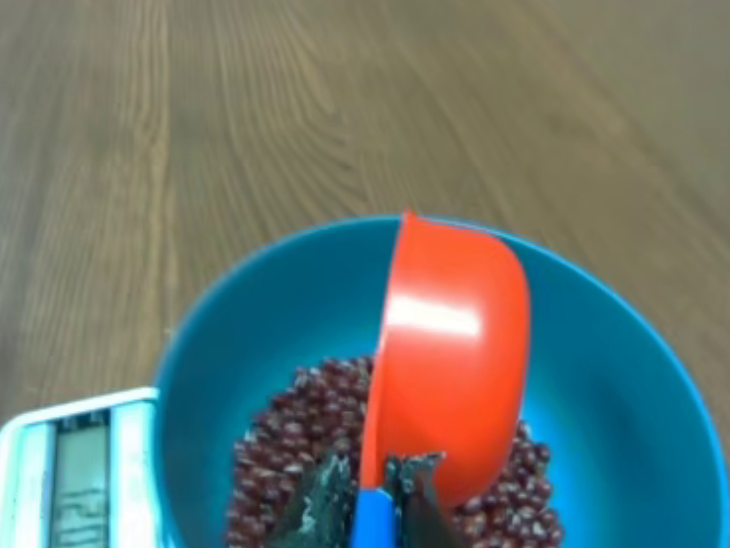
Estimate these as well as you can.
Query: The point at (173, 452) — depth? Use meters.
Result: It's 0.185 meters away.
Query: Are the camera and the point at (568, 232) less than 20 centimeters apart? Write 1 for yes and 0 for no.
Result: 0
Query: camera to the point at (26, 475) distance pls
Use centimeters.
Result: Maybe 24.8 centimeters.
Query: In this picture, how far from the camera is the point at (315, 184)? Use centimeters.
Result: The point at (315, 184) sits about 42.3 centimeters away.
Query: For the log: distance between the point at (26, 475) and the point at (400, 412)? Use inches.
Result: About 7.6 inches, straight-line.
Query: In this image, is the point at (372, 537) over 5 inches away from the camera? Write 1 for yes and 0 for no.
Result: 0
